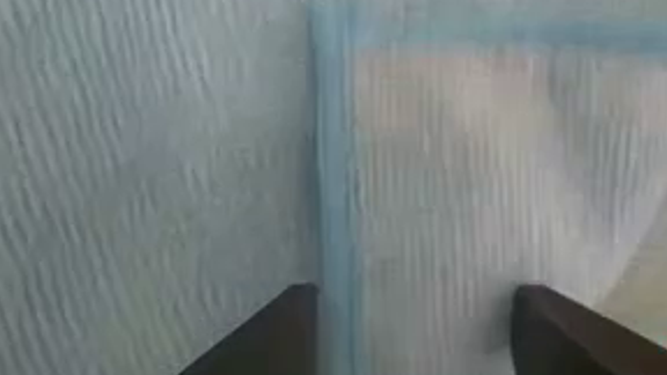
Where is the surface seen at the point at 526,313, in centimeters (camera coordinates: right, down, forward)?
(2.6, 1.7, 9.9)

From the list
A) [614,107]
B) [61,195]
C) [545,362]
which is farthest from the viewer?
[614,107]

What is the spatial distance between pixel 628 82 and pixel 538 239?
0.110 ft

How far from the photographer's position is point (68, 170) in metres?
0.112

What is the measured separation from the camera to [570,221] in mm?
130

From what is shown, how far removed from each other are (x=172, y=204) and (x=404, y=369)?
0.046 m

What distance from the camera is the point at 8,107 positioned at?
4.28 inches

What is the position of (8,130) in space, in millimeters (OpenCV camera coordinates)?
(-47, -8, 109)

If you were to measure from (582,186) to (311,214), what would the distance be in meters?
0.049

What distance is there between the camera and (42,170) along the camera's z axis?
11.1 cm

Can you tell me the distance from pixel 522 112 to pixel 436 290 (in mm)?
34

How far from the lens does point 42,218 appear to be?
0.364 feet

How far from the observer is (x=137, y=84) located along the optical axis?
11.4 centimetres

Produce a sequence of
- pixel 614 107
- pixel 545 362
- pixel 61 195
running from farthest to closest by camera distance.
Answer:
1. pixel 614 107
2. pixel 61 195
3. pixel 545 362

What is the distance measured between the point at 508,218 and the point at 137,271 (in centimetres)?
6.1

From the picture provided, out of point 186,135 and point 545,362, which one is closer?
point 545,362

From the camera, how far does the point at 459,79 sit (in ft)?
0.412

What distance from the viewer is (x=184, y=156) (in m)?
0.116

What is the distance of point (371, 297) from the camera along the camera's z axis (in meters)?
0.122

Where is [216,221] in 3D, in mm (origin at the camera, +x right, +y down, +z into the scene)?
(-18, 5, 118)

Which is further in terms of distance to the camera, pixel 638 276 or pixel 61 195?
pixel 638 276

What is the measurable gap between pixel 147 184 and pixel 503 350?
0.065 m
